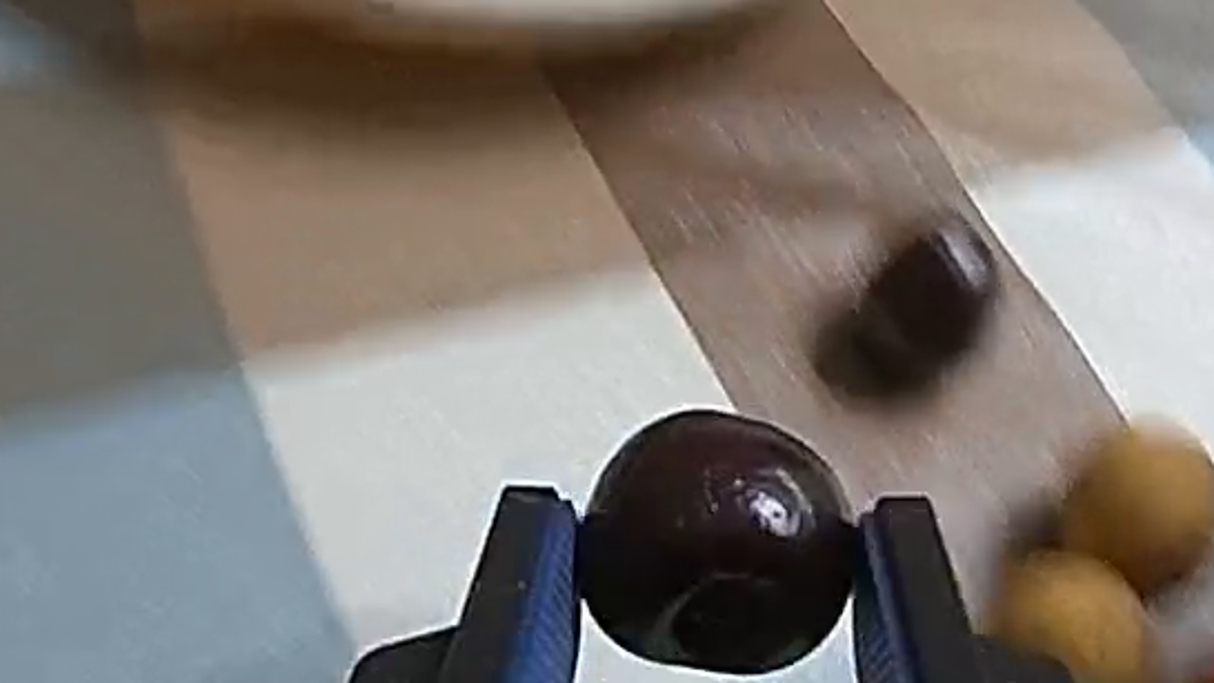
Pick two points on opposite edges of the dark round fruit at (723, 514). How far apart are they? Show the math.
True size ≈ 2.4 cm
Edges: (695, 666), (742, 419)
Size in the image = √((742 - 695)² + (666 - 419)²) = 251 px
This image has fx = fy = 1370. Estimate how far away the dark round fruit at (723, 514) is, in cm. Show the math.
Depth = focal length × true size / size in the image = 1370 × 2.4 / 251 = 13.1 cm
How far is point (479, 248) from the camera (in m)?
0.209
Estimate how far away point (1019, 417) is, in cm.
22.0
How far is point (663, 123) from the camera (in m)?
0.239
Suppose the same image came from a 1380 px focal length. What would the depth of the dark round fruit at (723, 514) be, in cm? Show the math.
Depth = focal length × true size / size in the image = 1380 × 2.4 / 251 = 13.2 cm
